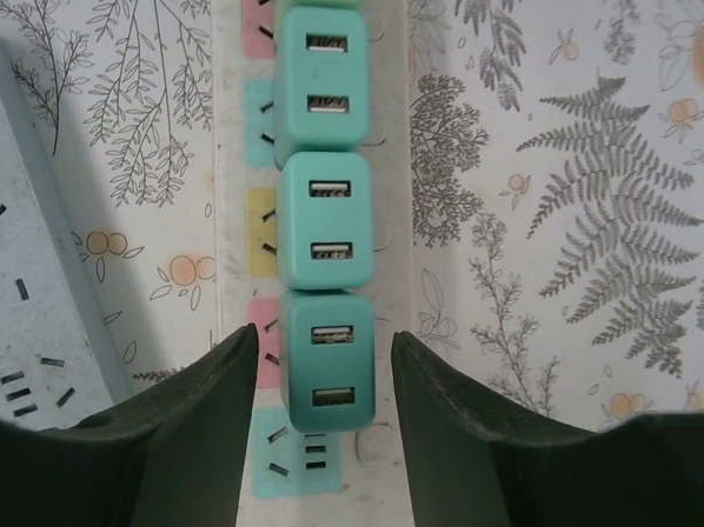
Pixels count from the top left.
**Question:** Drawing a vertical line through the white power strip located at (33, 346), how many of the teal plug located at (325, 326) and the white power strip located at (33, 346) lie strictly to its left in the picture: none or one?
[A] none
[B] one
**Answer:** [A] none

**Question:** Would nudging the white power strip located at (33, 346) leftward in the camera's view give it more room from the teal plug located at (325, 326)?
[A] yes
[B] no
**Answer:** [A] yes

